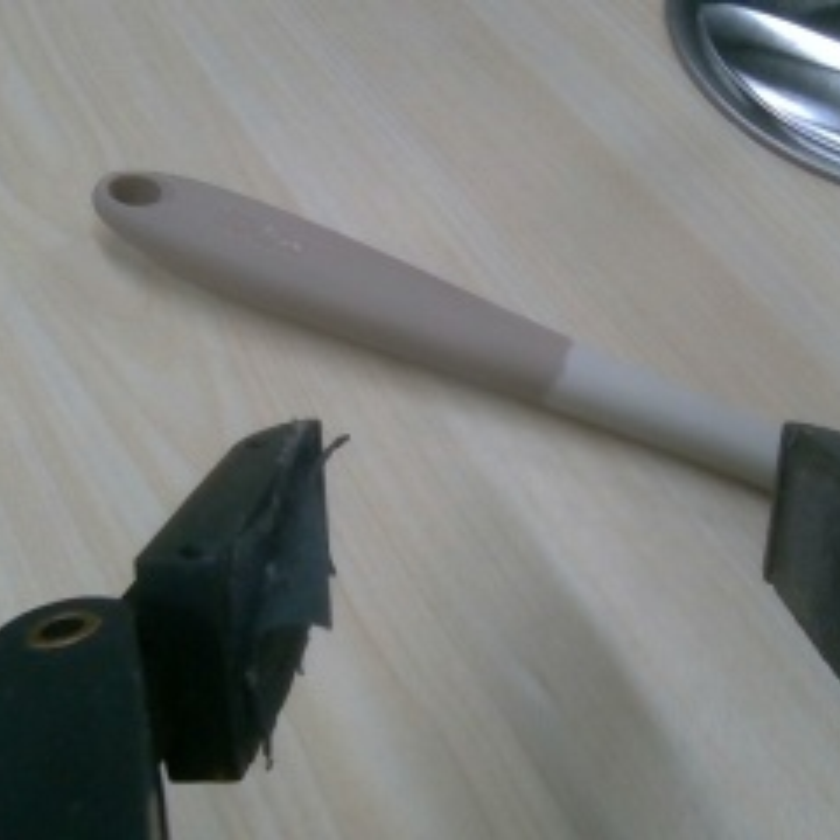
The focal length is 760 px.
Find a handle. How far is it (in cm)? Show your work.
Location: (239, 246)
Opposite edges: (424, 361), (451, 289)
Size in pixels = sqrt((451 - 424)^2 + (361 - 289)^2) = 77 px
Real size: about 1.7 cm
Distance = focal length * real size / size in pixels = 760 * 1.7 / 77 = 16.8 cm
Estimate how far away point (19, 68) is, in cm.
21.5
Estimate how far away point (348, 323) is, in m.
0.17
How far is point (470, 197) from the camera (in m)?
0.20
